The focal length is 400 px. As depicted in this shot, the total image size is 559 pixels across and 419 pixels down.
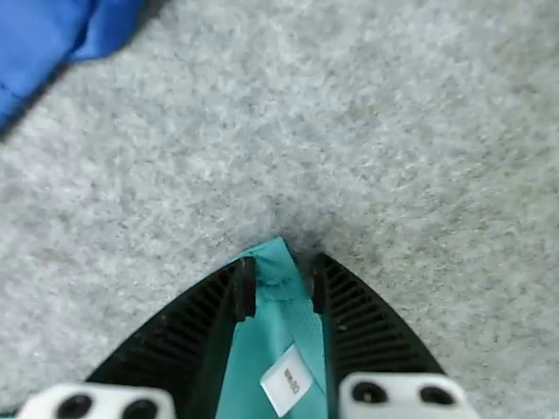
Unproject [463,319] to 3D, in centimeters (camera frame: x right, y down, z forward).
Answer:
(6.6, 3.9, 13.6)

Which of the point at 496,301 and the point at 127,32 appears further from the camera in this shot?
the point at 496,301

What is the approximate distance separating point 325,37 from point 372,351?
2.94 inches

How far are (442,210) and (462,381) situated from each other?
0.240ft

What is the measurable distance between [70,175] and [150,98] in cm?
3.3

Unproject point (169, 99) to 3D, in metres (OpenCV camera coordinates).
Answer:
(-0.026, -0.028, 0.104)

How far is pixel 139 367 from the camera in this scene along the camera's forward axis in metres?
0.08

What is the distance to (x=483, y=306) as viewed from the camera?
13.4 cm

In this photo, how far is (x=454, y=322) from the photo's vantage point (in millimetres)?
137

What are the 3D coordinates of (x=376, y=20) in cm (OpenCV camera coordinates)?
(2.6, -4.5, 9.7)

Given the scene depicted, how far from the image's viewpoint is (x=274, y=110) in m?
0.11

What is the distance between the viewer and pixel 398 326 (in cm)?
9.2

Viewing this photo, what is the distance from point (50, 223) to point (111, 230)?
0.70 inches

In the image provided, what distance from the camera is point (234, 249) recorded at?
12.2 cm

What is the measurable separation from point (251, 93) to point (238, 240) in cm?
4.4

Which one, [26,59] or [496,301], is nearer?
[26,59]

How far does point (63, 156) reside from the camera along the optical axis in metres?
0.11

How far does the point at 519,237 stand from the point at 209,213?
96mm

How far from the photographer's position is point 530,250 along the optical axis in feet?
0.41

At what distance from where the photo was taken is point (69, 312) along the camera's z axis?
0.429 feet
